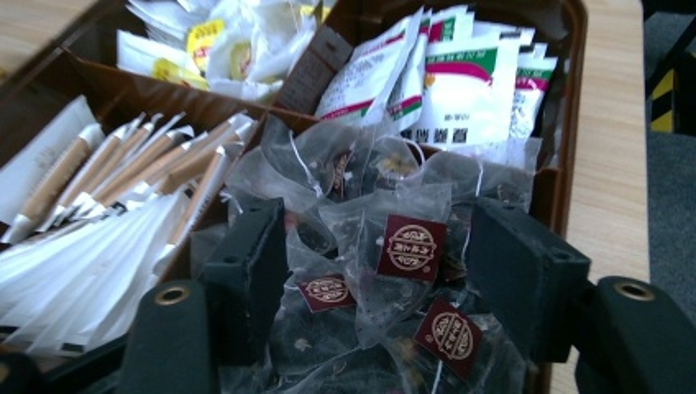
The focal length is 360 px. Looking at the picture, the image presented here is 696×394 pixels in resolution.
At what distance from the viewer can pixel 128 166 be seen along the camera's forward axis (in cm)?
16.9

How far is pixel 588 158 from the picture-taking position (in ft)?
0.66

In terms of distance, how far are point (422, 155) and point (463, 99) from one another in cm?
4.7

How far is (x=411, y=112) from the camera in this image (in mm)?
163

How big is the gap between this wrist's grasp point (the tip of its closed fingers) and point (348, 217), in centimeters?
2.8

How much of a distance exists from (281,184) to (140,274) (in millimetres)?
62

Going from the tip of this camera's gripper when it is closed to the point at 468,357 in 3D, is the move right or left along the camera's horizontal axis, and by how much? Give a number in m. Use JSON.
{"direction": "right", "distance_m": 0.030}

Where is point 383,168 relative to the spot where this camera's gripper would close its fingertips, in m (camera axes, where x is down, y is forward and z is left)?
(-0.018, 0.031, -0.006)

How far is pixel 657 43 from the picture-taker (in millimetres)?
1134

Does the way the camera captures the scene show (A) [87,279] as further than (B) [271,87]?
No

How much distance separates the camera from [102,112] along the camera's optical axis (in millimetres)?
198

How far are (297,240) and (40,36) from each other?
0.32m

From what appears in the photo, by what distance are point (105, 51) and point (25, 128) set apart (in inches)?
2.36

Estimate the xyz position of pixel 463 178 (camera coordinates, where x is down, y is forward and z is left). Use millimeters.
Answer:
(-7, 140, -46)

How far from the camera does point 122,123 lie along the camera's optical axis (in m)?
0.20

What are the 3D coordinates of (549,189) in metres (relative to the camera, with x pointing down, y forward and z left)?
(-0.003, 0.134, -0.076)

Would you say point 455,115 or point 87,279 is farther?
point 455,115

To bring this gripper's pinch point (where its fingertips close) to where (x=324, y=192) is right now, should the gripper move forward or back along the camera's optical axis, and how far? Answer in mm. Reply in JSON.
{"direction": "forward", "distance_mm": 34}

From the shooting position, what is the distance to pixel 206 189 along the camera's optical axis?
0.479ft

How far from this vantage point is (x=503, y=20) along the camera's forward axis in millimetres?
203

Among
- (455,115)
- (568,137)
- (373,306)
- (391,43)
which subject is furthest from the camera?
(391,43)

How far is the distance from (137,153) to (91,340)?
0.09 meters

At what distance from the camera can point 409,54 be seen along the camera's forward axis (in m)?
0.18

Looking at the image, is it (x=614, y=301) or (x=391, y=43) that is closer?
(x=614, y=301)

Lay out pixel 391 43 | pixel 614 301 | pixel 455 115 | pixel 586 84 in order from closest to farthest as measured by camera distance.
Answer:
pixel 614 301, pixel 455 115, pixel 391 43, pixel 586 84

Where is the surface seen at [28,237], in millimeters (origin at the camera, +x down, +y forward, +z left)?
(19, 162, 146)

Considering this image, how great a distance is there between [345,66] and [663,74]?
128.5 centimetres
